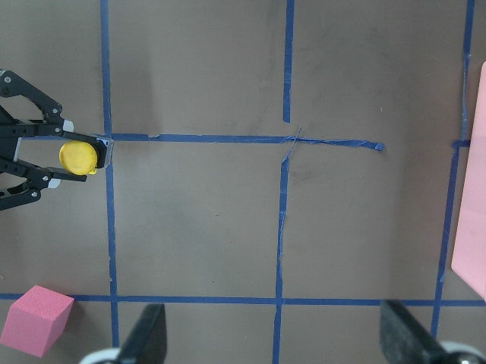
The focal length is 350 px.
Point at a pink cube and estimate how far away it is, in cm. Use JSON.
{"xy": [38, 315], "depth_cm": 46.0}
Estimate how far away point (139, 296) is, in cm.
51.9
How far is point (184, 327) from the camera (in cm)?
52.7
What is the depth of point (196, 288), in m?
0.52
